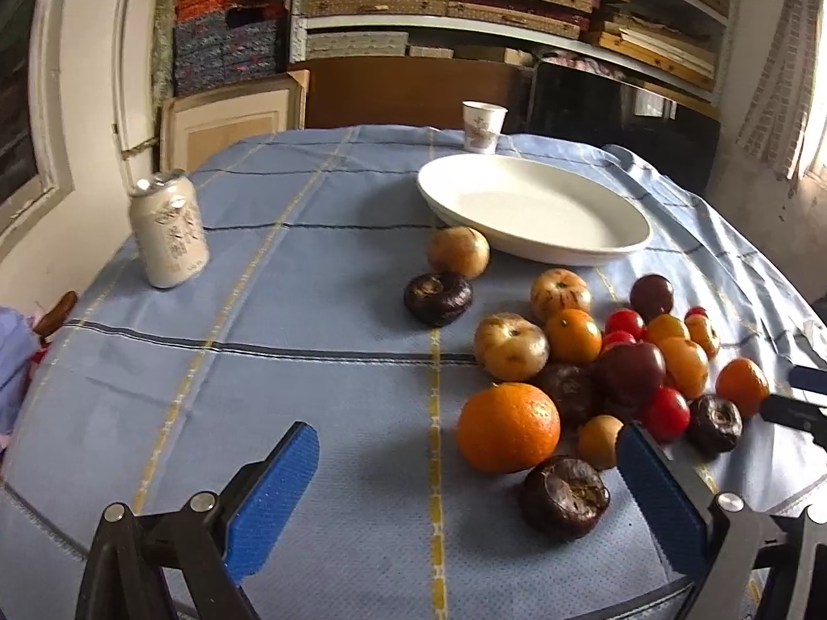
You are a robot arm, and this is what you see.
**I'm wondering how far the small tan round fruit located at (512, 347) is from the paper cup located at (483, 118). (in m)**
0.483

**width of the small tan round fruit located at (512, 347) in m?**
0.044

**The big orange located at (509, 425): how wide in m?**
0.047

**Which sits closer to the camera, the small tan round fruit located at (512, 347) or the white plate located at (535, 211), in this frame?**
small tan round fruit

